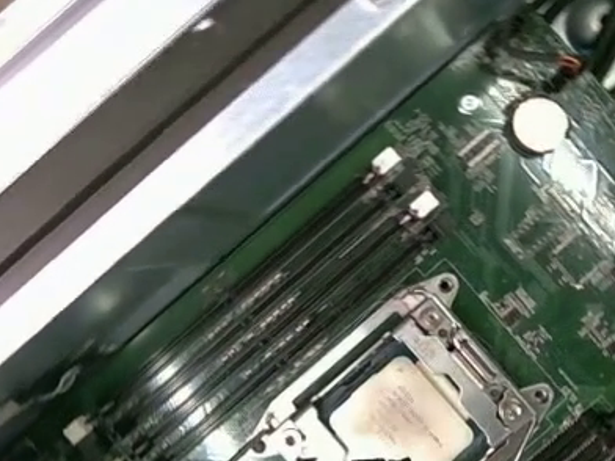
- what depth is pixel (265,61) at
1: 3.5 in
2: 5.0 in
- 1
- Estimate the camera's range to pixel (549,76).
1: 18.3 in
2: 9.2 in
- 2
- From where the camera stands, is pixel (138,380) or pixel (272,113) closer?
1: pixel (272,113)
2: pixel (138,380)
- 1
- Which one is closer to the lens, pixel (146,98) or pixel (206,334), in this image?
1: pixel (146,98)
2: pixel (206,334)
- 1
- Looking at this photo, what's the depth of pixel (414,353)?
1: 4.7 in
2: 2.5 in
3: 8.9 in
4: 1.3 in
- 3
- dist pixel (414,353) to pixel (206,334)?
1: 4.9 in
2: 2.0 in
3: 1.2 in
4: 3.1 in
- 4
